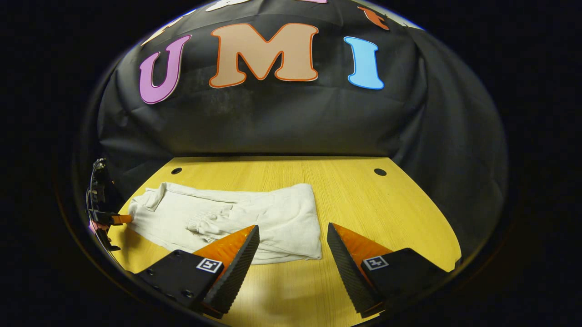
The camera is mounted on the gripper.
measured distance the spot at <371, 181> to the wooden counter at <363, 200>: 12.7 cm
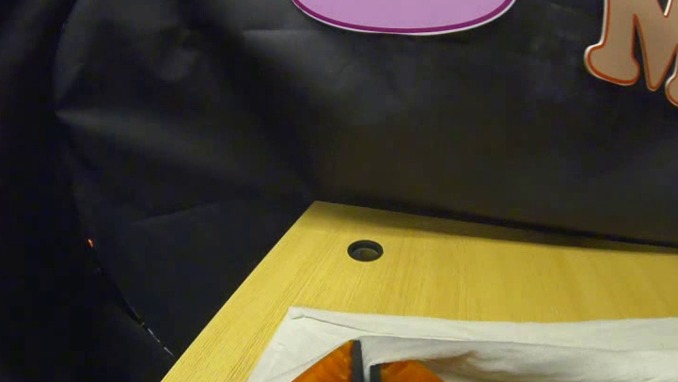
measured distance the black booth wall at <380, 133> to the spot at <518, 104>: 18.9 cm
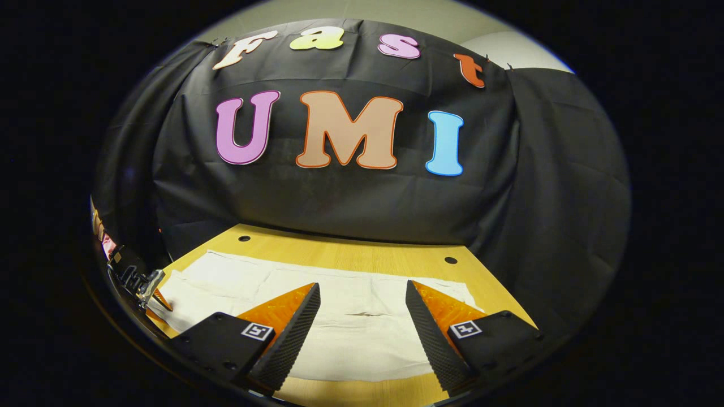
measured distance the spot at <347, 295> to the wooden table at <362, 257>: 22.4 cm
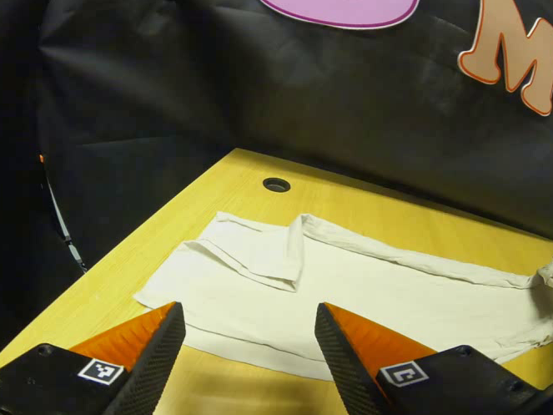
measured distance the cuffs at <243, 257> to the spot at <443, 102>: 43.6 cm
